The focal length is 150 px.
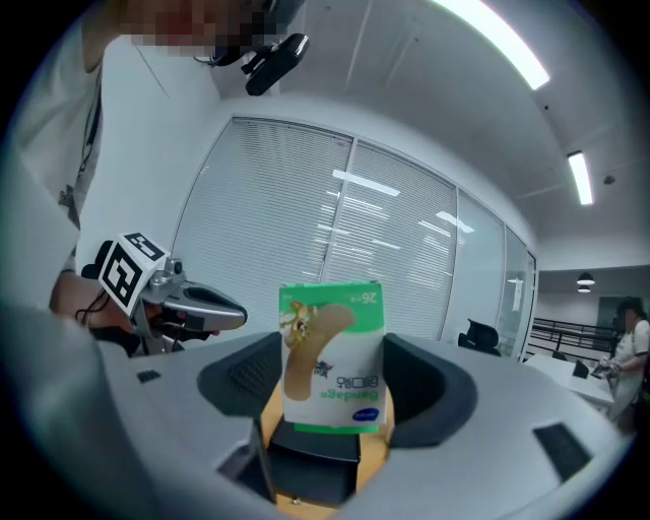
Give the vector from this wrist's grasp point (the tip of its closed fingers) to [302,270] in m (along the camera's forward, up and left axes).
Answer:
(0.842, -0.017, 0.151)

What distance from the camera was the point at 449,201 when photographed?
3.869 ft

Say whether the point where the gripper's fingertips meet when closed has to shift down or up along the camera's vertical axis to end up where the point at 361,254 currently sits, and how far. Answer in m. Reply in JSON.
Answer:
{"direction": "up", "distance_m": 0.088}

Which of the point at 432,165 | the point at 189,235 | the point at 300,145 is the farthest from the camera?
the point at 432,165

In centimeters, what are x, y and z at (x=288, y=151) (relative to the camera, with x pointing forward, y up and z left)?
(98.8, 80.3, 28.6)

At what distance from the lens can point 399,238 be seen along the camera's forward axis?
1.070 meters

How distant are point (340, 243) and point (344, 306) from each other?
3.001 ft

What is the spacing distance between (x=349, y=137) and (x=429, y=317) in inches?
63.01

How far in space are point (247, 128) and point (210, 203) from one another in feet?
2.349

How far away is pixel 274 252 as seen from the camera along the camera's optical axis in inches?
36.68

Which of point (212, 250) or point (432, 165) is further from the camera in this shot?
point (432, 165)

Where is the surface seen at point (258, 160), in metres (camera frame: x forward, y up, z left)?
(0.953, 0.721, 0.503)

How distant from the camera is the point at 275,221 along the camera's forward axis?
0.945 metres

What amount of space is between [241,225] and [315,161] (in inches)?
27.25

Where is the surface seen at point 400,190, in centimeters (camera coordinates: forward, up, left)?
(110.2, 55.5, -58.7)

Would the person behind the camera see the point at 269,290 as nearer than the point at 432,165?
Yes

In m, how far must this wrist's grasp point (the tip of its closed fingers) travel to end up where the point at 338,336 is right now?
0.018

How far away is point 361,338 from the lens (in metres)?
0.095

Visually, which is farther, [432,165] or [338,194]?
[432,165]

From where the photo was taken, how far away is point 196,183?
2.877 ft

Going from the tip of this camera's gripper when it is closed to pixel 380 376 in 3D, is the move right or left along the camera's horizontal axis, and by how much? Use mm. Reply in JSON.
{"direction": "right", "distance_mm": 46}

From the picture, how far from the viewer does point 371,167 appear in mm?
1077

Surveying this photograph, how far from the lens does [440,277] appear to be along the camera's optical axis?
110.6cm

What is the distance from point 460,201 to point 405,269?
3.326 ft

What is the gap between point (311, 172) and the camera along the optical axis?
1.001m

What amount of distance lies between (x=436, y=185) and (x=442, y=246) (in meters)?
0.579

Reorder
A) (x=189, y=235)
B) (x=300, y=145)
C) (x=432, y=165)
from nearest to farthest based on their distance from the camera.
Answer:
(x=189, y=235) < (x=300, y=145) < (x=432, y=165)
